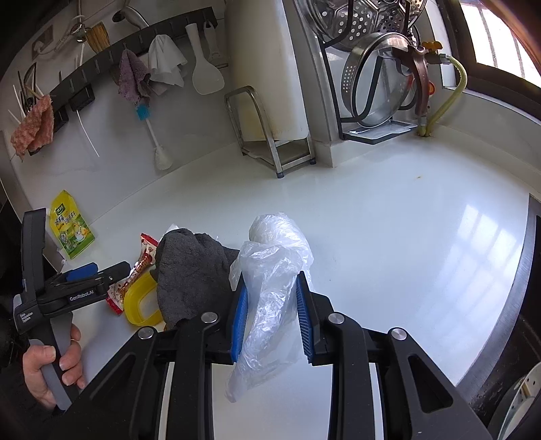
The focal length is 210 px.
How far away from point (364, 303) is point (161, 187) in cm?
51.4

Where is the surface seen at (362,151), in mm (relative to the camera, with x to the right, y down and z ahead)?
(169, -149, 343)

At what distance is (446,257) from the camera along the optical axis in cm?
15.1

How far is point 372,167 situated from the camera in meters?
0.312

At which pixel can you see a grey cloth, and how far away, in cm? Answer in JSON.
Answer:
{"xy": [189, 270], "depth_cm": 16.7}

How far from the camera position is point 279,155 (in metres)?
0.350

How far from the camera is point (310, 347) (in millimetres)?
66

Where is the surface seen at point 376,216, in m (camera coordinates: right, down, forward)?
(0.122, -0.017, 0.223)

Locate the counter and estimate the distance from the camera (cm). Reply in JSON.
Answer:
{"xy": [388, 237], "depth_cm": 19.5}

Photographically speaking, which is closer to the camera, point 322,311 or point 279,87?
point 322,311

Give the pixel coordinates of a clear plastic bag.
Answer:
(270,270)

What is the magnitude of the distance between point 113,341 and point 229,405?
174 mm

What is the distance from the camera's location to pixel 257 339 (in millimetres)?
90

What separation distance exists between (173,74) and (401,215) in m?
0.471

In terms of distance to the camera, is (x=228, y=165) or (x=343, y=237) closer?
(x=343, y=237)

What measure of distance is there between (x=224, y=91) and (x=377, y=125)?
35.6 cm

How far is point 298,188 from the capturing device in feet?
1.028

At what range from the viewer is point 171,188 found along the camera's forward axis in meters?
0.483

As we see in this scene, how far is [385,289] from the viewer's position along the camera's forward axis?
0.505 ft

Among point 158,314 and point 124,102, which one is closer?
point 158,314
